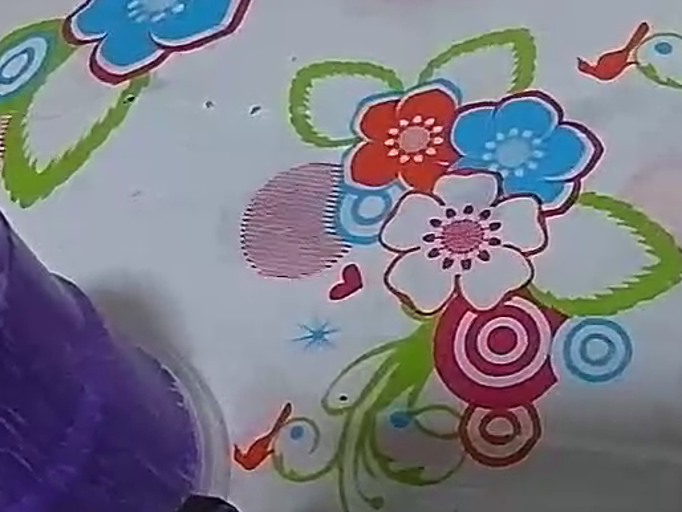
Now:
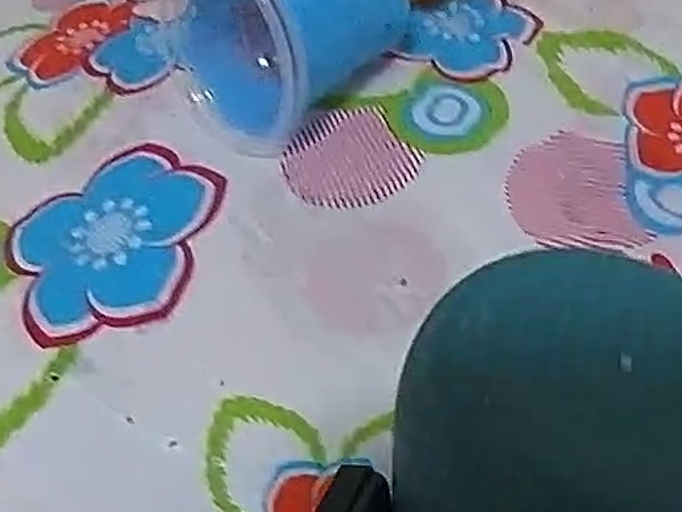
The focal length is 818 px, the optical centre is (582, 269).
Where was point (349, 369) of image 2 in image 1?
[410, 25]
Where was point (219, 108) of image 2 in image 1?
out of view
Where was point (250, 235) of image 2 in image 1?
out of view
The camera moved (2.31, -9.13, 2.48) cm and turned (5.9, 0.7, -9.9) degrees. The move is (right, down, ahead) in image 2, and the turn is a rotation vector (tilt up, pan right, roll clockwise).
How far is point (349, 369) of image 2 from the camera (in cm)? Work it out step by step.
Match in image 1: (410, 25)
Lens distortion: too large to triangulate
Depth by eye ≈ 23.5 cm
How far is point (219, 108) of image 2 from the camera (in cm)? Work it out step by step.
Match in image 1: out of view, so can't triangulate
Depth by eye ≈ 30.0 cm
